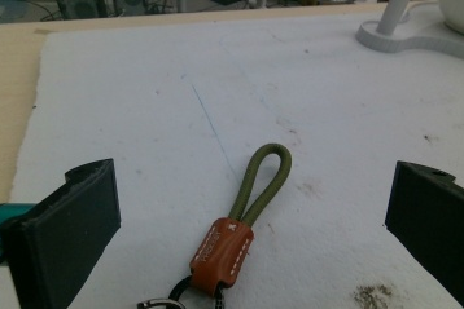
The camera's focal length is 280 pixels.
(1) Estimate the camera-relative 3D coordinates of the small tan leather charm. Units: cm. Axes: x forward, y left, z up.
Solution: (13.8, 0.4, -5.2)
